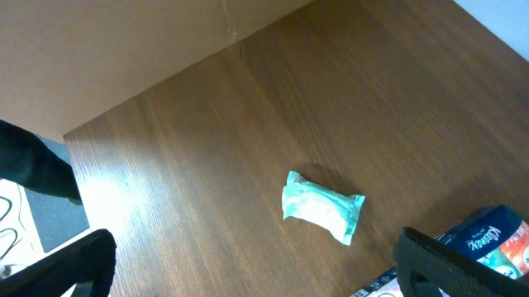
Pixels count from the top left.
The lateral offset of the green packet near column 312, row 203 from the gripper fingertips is 6.9 cm right.
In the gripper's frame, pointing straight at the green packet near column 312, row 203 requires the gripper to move down.
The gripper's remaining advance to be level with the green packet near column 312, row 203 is 24.4 cm.
